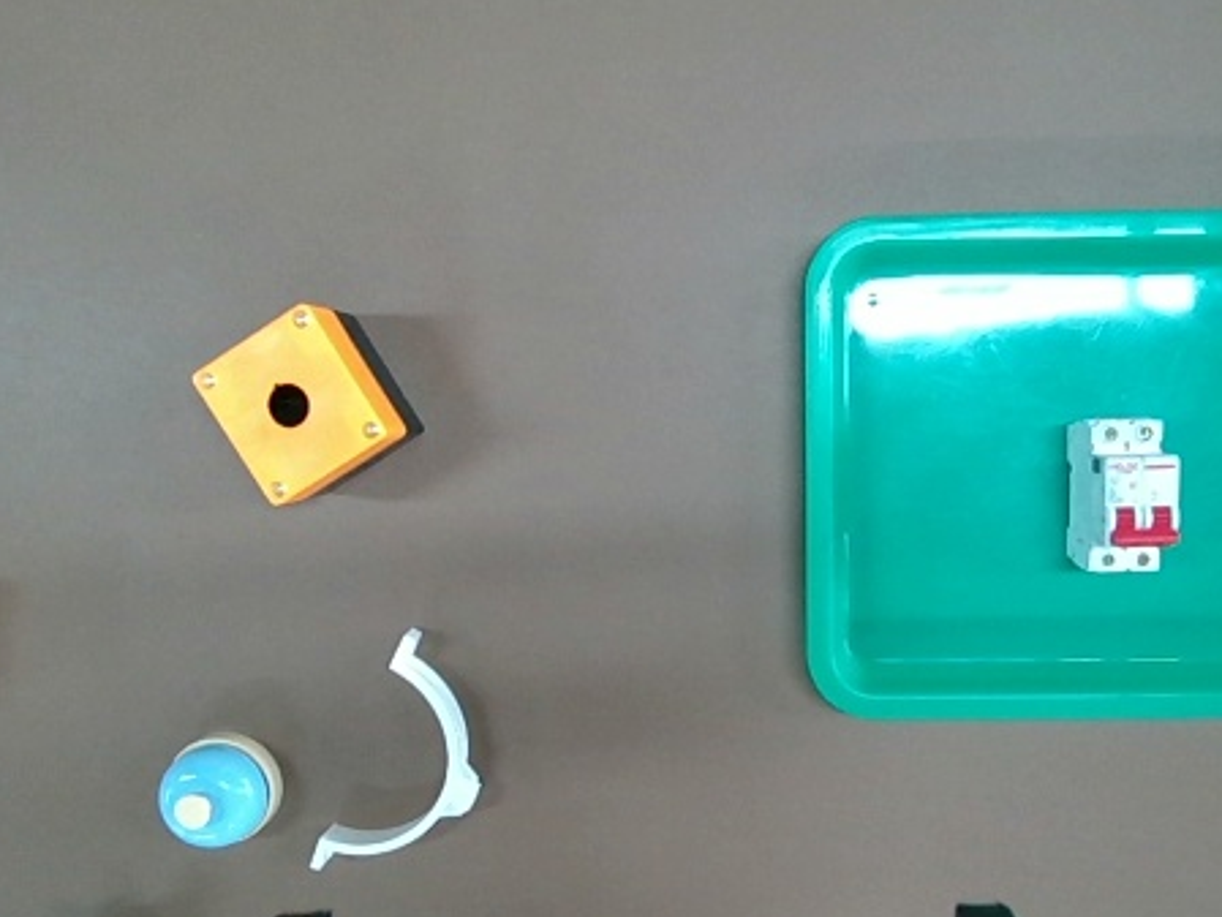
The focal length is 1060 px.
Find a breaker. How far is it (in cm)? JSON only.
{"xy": [1122, 526], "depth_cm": 50.6}
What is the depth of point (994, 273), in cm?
56.2
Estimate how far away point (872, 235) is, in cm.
53.6
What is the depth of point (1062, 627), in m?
0.586
